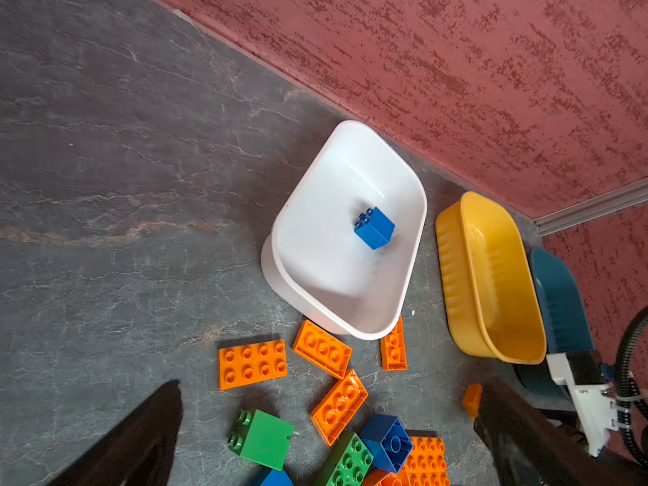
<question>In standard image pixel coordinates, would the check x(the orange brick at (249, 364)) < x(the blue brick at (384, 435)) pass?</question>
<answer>yes</answer>
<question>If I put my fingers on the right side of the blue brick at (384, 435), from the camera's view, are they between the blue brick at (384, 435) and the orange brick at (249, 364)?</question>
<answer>no</answer>
